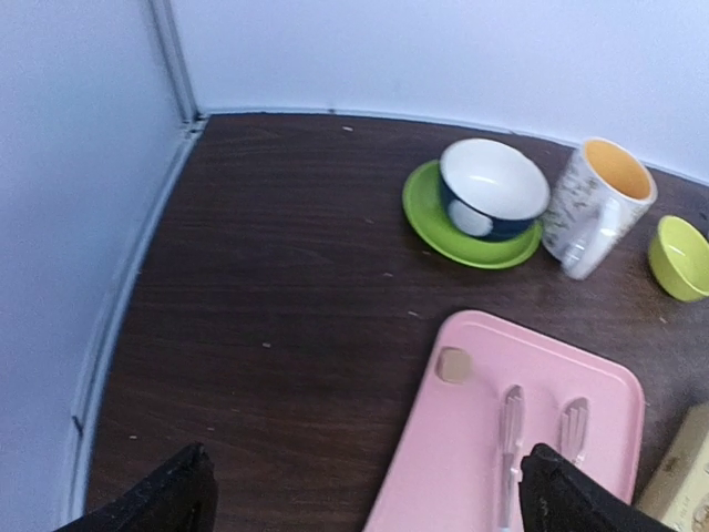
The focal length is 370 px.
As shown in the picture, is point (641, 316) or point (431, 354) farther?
point (641, 316)

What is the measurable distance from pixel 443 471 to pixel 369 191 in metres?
0.29

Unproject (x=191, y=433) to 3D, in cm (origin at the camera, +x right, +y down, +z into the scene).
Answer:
(-14.1, 12.8, 26.3)

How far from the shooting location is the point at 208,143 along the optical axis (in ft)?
1.45

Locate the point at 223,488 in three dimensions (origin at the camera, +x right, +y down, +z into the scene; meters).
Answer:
(-0.109, 0.164, 0.243)

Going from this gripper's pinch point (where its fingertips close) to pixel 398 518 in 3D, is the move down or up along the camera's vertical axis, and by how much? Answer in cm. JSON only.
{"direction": "down", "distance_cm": 12.8}

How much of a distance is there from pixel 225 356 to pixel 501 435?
242 mm

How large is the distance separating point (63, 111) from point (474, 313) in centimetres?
43.7

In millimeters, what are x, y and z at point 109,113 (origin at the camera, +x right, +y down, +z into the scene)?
(-288, -184, 327)

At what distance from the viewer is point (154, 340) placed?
30.2cm

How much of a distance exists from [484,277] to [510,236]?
0.05m

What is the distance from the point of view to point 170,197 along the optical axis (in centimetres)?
39.0

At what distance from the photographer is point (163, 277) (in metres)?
0.34

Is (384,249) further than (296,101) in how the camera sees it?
No

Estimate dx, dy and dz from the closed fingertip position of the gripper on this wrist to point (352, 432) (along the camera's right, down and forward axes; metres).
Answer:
(-0.010, 0.069, 0.182)

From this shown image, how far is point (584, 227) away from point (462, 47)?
0.29 metres

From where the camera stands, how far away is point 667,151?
0.49 metres

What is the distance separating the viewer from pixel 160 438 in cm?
25.8

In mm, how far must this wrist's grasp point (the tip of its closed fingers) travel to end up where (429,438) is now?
201

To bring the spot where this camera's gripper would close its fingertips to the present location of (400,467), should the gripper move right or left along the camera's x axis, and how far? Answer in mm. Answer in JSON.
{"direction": "right", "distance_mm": 27}

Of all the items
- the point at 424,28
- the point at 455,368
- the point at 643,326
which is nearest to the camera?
the point at 455,368

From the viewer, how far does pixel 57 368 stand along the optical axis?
0.25 m

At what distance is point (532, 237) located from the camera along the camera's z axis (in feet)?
1.20

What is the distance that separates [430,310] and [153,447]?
27.2 centimetres

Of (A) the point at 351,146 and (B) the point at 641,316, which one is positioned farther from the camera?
(A) the point at 351,146

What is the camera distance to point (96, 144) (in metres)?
0.31

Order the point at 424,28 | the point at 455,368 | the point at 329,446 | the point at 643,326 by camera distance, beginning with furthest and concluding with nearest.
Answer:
the point at 424,28 > the point at 643,326 > the point at 455,368 > the point at 329,446
